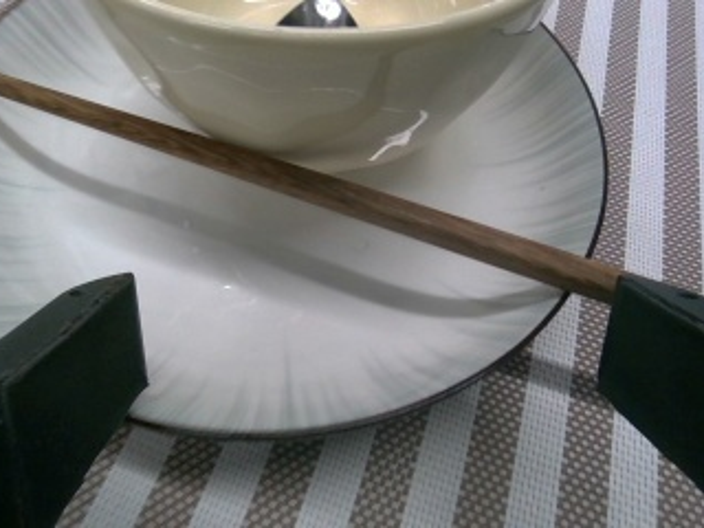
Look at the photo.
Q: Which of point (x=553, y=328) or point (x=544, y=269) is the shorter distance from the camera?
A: point (x=544, y=269)
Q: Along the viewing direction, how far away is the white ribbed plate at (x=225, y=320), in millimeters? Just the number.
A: 122
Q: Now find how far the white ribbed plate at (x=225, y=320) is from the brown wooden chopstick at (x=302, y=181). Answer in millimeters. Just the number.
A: 41
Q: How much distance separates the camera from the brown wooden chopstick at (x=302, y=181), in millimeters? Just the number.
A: 112
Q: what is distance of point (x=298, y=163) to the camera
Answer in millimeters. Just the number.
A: 115
